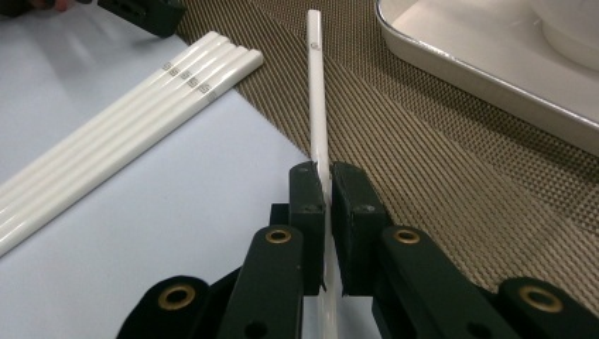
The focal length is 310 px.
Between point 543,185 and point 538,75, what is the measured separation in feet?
0.183

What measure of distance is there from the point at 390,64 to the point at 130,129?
13.0 centimetres

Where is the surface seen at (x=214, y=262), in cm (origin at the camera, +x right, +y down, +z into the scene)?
(-3.2, 3.5, 11.4)

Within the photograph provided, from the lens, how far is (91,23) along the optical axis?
199mm

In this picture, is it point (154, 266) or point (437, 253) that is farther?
point (154, 266)

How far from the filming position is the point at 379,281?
72 mm

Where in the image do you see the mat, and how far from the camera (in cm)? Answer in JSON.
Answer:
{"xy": [424, 175], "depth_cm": 12.2}

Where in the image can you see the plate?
[479,64]

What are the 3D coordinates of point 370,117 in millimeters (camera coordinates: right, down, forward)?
(33, -23, 139)

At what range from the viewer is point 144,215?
4.97 inches

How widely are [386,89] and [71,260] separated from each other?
153 mm

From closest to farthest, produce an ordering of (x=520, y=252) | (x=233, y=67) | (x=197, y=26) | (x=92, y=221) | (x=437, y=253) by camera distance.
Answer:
(x=437, y=253) < (x=520, y=252) < (x=92, y=221) < (x=233, y=67) < (x=197, y=26)

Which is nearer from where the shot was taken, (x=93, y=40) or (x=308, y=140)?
(x=308, y=140)

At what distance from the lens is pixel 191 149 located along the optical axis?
0.461 feet

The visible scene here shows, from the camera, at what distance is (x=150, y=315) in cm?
5.0

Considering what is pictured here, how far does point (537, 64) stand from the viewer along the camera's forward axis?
0.463 feet

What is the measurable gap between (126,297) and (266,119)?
91mm

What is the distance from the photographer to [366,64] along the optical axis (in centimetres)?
15.5

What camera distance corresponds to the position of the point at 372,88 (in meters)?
0.147
